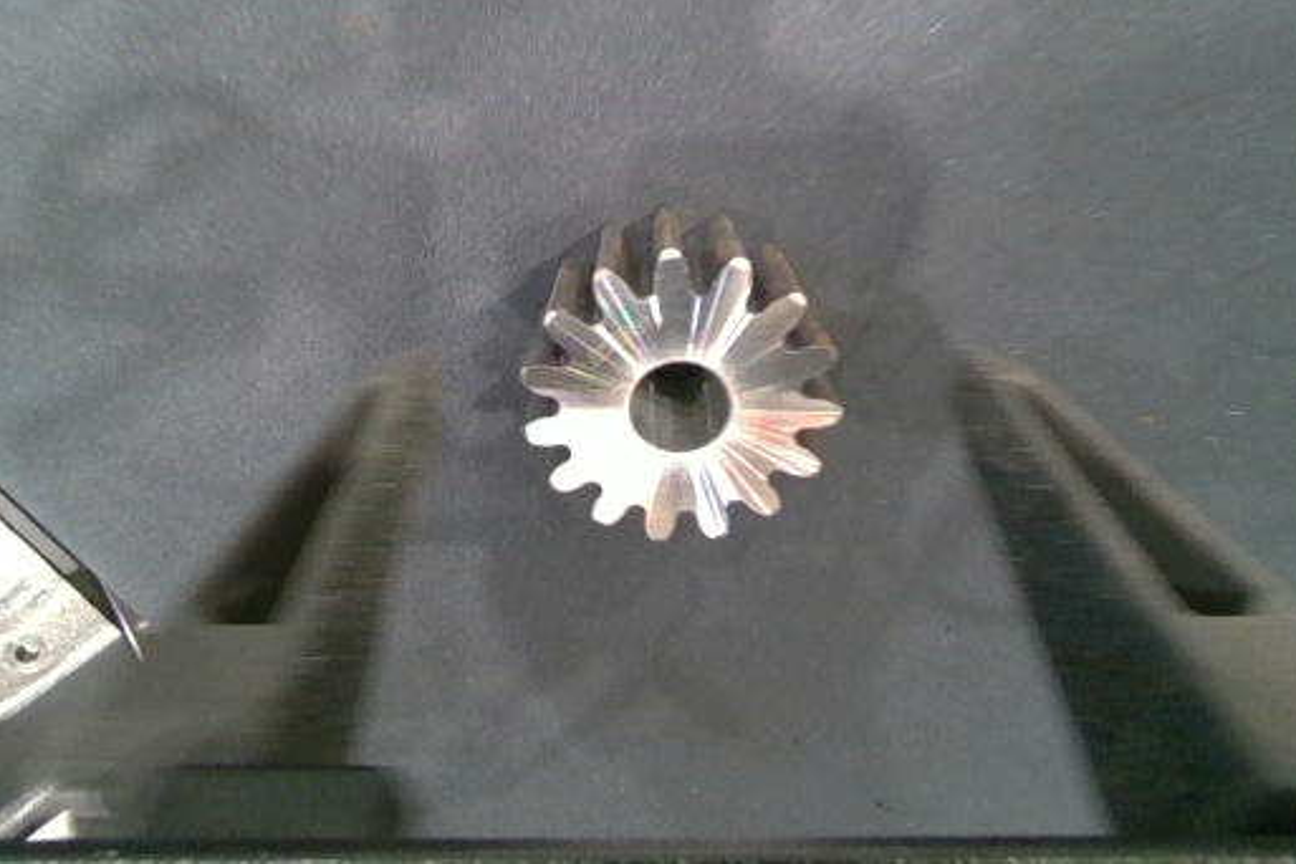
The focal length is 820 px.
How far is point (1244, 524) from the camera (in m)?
0.166
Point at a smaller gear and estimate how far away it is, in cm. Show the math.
Pixel: (668, 408)
Edge pixels: (599, 238), (738, 502)
Apparent size = √((738 − 599)² + (502 − 238)²) = 298 px
Physical size ≈ 5.0 cm
Distance from the camera = focal length × physical size ÷ apparent size = 820 × 5.0 ÷ 298 = 13.8 cm
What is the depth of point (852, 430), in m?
0.158
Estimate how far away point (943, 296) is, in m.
0.146
